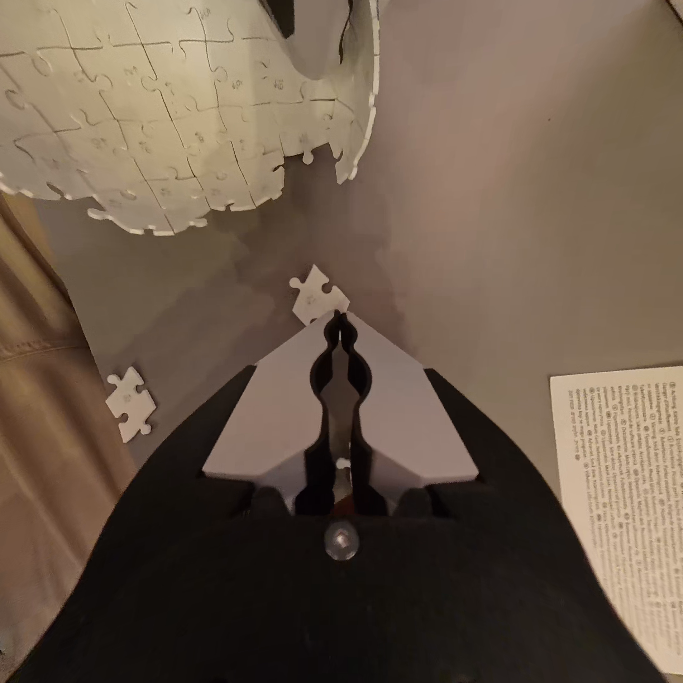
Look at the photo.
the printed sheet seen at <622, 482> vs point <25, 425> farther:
point <25, 425>
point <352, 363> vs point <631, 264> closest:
point <352, 363>
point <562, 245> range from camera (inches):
6
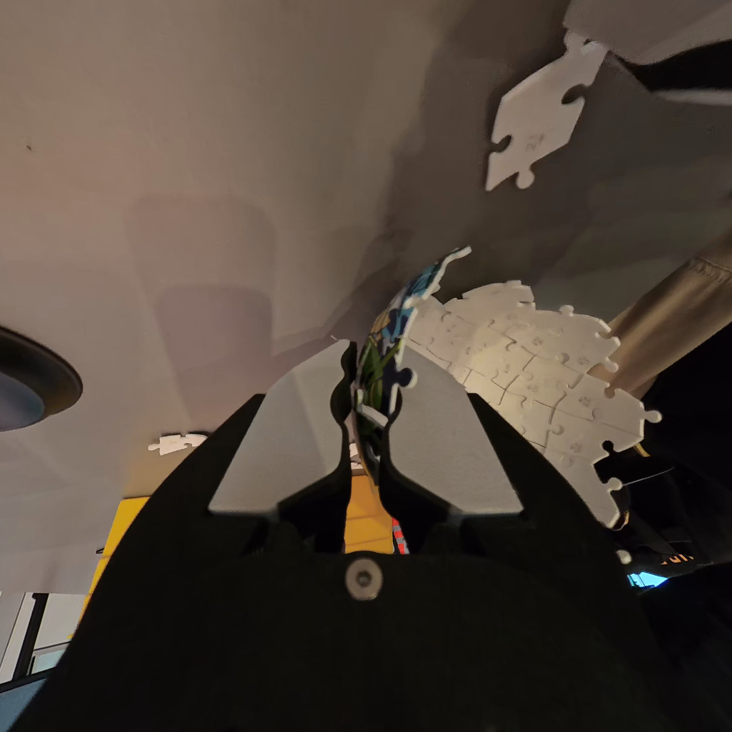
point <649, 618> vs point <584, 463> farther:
point <649, 618>
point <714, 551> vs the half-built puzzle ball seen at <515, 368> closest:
half-built puzzle ball seen at <515, 368>
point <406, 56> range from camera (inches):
3
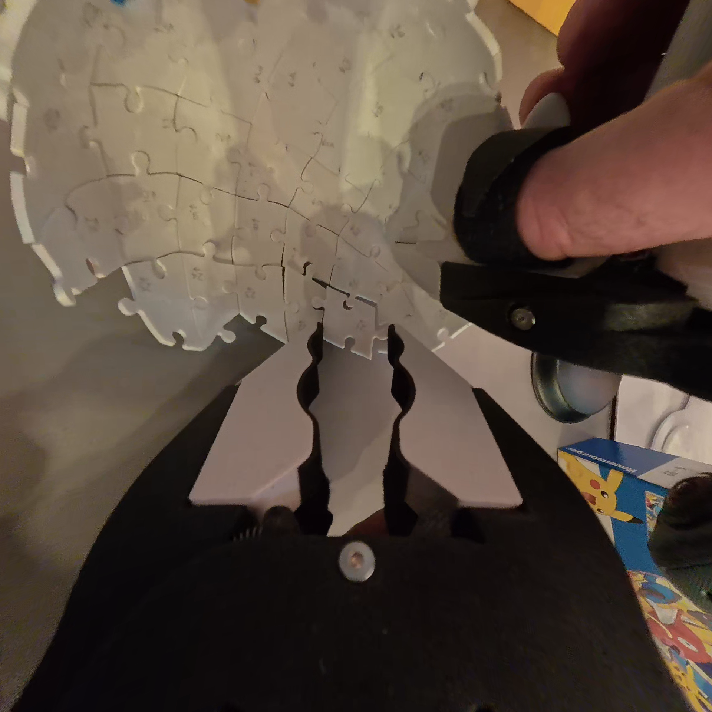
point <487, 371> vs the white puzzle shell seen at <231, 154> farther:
point <487, 371>
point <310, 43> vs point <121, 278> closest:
point <310, 43>
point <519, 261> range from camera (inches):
3
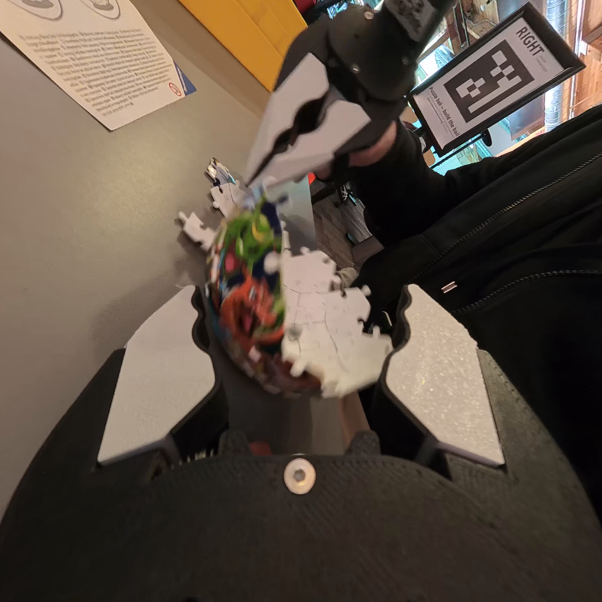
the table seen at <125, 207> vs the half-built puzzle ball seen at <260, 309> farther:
table
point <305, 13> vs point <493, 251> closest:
point <493, 251>
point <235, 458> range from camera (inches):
2
